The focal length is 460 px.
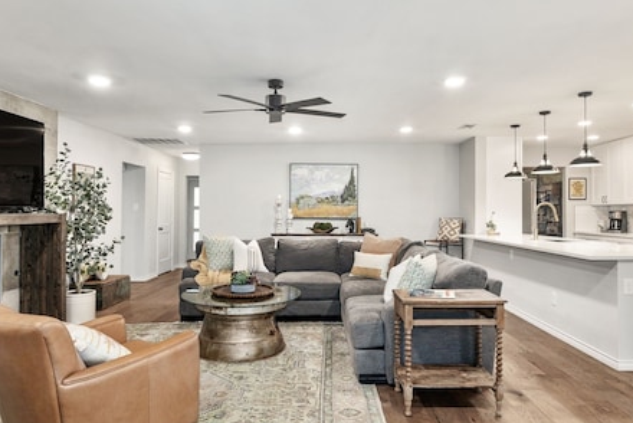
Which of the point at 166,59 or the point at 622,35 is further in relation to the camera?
the point at 166,59

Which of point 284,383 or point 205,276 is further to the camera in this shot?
point 205,276

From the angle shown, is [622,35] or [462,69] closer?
[622,35]

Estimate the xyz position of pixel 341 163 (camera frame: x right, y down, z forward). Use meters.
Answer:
(0.43, -0.81, 7.72)

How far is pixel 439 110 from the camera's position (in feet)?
17.4

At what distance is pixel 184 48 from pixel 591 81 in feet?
11.5

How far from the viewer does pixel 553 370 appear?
358 centimetres

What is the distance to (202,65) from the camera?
374 cm

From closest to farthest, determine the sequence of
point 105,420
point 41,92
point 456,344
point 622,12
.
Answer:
point 105,420
point 622,12
point 456,344
point 41,92

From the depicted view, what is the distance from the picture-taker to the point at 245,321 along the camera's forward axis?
3.78m

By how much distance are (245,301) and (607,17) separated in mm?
3192

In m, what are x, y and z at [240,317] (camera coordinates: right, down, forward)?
(-0.61, 0.86, 3.73)

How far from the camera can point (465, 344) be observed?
323cm

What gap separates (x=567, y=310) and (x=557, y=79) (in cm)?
214

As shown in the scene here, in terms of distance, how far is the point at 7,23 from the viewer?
2.96m

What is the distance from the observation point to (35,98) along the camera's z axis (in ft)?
15.9

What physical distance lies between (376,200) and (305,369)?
4.53 metres

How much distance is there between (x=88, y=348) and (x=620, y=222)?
7.96 m

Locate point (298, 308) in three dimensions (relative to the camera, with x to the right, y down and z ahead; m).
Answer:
(-0.19, 1.06, 5.00)

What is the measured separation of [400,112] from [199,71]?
252 centimetres

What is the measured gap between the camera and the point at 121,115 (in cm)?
564

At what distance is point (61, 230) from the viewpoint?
4.66 meters

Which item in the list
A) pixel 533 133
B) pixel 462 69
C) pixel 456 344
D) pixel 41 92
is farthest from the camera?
pixel 533 133
